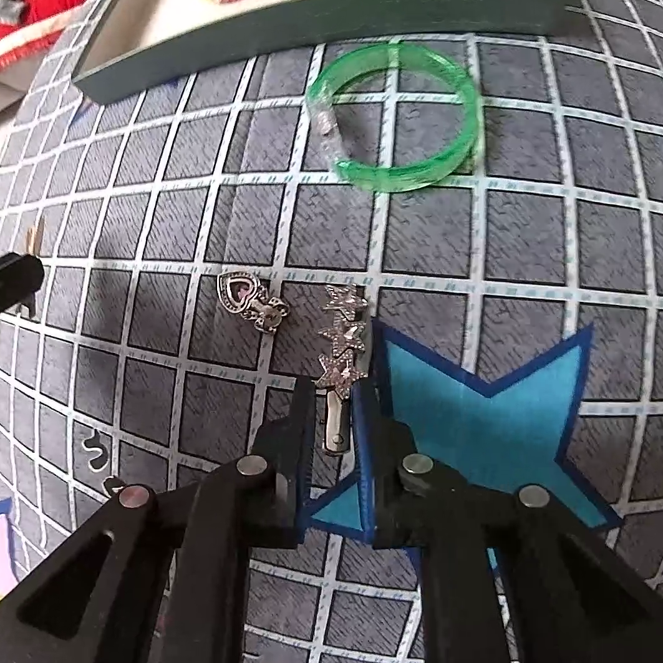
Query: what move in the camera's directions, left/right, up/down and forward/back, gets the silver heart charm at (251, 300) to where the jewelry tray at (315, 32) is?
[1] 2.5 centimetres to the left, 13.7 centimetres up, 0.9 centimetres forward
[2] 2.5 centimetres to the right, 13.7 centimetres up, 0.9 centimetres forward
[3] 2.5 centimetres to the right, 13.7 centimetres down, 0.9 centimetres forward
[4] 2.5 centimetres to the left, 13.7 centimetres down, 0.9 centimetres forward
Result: [2]
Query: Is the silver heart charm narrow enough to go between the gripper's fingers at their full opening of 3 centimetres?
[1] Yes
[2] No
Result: [1]
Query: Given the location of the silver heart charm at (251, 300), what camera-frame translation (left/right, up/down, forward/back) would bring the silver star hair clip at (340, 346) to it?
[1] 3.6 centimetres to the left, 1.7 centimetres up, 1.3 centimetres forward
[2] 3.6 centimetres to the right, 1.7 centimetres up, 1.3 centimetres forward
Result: [1]
